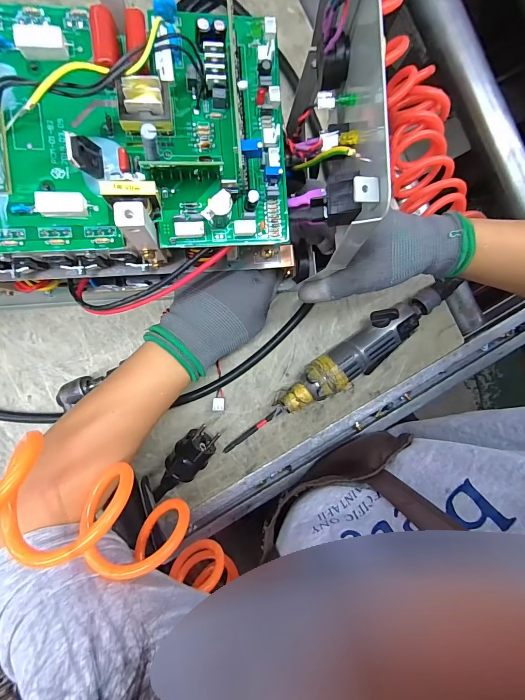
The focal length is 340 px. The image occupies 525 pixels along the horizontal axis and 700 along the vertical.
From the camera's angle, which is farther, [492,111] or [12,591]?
[492,111]

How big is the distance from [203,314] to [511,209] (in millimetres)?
451

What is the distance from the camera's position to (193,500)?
396mm

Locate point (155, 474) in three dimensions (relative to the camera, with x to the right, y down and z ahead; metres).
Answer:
(-0.121, 0.142, 0.385)

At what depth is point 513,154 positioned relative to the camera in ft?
1.413

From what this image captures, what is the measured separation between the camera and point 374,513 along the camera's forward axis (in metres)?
0.268

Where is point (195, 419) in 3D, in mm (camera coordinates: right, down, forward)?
(-76, 80, 387)

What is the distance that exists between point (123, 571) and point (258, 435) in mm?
201

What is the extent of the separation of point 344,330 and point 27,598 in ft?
1.160

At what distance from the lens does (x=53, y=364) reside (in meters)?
0.367

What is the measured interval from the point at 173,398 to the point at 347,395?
215 mm

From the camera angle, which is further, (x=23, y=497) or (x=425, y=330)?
(x=425, y=330)

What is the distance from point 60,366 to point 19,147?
0.246 m

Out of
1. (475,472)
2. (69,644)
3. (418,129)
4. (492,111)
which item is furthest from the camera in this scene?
(492,111)

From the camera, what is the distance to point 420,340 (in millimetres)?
412

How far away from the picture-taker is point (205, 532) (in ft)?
1.291

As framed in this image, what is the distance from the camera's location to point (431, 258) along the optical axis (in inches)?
10.65

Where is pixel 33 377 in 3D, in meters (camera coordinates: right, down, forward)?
(-0.247, 0.030, 0.366)

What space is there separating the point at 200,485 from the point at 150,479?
0.186 feet

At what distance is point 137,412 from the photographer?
26.2 cm

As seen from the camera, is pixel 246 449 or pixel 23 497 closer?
pixel 23 497

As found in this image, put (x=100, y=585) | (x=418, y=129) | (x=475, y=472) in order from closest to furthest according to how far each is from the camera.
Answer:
(x=100, y=585) → (x=475, y=472) → (x=418, y=129)

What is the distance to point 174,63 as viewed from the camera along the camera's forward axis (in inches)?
7.26
